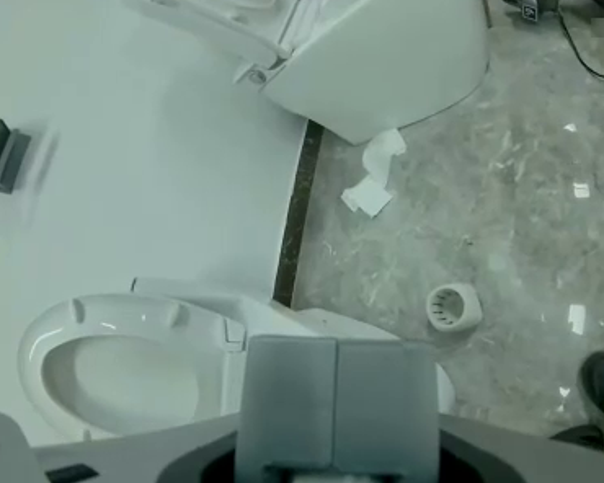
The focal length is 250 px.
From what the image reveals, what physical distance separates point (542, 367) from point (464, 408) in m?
0.204

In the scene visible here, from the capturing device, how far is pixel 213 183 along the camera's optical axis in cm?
85.1

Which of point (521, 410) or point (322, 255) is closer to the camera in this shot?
point (521, 410)

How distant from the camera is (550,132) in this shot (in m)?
0.399

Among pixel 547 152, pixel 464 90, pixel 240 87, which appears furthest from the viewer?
pixel 240 87

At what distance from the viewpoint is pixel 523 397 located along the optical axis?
317mm

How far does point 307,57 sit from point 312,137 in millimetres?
525

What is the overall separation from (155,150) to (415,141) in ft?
2.681

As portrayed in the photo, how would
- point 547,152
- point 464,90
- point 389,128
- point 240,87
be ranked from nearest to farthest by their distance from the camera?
point 547,152
point 464,90
point 389,128
point 240,87

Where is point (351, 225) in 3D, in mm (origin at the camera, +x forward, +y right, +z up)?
(854, 173, 57)

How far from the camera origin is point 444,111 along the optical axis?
657mm

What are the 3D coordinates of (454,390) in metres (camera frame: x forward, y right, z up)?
(0.438, 0.351, -0.349)

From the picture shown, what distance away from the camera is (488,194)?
1.650 feet

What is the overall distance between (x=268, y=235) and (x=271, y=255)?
78mm

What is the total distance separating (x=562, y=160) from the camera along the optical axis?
370mm

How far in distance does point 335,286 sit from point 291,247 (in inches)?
11.10

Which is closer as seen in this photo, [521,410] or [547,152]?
[521,410]

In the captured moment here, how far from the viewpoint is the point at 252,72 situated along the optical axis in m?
0.646

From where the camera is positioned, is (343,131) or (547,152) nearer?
(547,152)

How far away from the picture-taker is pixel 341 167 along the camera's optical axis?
0.975 meters

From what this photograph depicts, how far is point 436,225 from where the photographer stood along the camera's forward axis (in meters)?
0.600

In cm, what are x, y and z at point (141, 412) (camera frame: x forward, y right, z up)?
(40.2, -34.7, -33.0)

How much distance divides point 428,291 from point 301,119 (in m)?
0.893
